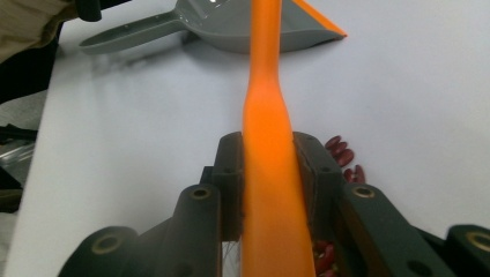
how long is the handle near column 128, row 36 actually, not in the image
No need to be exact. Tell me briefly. 101 mm, roughly.
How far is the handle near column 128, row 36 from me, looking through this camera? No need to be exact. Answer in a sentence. That's 249 mm.
